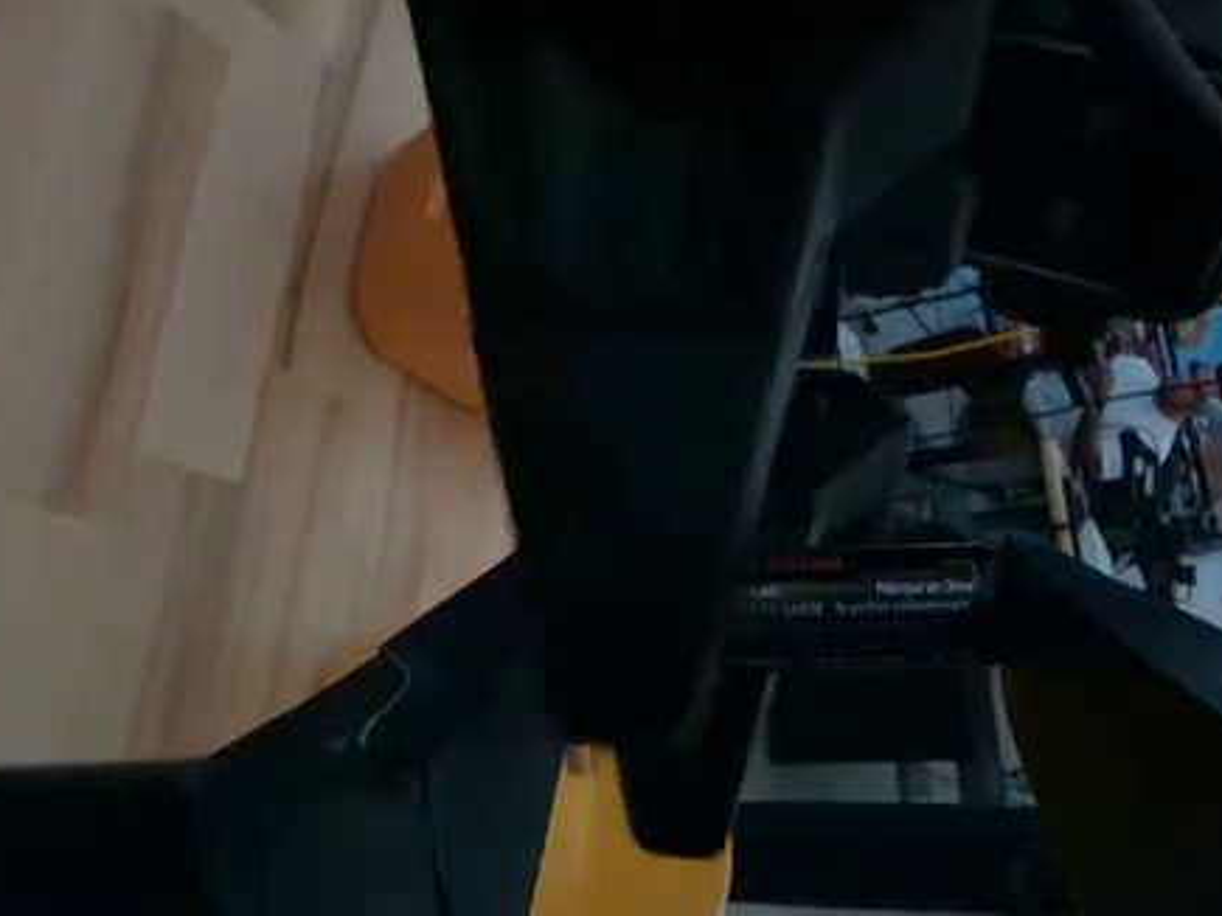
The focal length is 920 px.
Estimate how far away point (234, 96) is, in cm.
36.7
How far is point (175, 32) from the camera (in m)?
0.349
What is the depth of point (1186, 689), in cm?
6.7
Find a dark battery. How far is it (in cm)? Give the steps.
Location: (863, 605)
Opposite edges: (856, 550), (859, 665)
Apparent size = √((859 - 856)² + (665 - 550)²) = 115 px
Actual size ≈ 1.2 cm
Distance = focal length · actual size / apparent size = 920 · 1.2 / 115 = 9.6 cm
